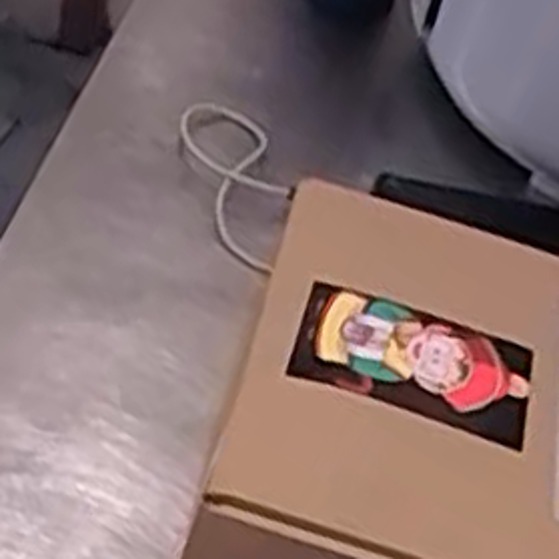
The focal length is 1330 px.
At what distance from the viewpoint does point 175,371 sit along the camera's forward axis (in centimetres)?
76.8

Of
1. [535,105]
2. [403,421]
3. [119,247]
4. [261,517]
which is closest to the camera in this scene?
[261,517]

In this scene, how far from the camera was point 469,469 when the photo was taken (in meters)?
0.65

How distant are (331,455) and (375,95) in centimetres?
52.1

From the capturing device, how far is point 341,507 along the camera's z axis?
0.61 metres

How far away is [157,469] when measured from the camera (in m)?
0.71

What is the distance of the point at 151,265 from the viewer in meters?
0.83

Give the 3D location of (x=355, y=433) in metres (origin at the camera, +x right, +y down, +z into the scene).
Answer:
(0.037, 0.075, 0.647)

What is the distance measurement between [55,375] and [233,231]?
0.17 m

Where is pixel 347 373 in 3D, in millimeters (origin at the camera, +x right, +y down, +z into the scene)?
(35, 48, 675)

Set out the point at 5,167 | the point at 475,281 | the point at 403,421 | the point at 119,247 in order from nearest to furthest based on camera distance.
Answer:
the point at 403,421 < the point at 475,281 < the point at 119,247 < the point at 5,167

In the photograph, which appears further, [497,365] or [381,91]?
[381,91]

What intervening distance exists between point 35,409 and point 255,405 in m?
0.15

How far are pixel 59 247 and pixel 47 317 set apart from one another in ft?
0.22

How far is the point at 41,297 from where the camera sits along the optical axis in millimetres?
792

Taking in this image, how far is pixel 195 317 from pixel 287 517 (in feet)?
0.73

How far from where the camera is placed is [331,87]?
1.11 meters

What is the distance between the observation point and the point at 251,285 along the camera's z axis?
32.48 inches

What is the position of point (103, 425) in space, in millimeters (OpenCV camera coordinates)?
(-97, 81, 728)

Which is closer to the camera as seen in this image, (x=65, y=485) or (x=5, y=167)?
(x=65, y=485)

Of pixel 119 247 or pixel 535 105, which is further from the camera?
pixel 535 105

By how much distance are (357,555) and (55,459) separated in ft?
0.61

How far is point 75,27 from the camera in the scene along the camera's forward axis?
222.6 centimetres
